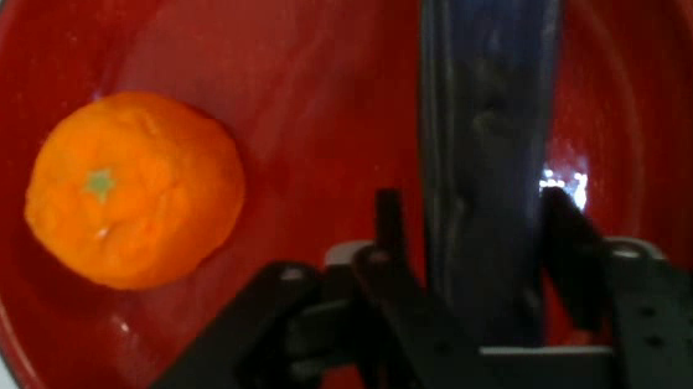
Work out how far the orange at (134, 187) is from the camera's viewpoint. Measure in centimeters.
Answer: 21.6 cm
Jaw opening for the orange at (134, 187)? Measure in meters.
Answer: 0.069 m
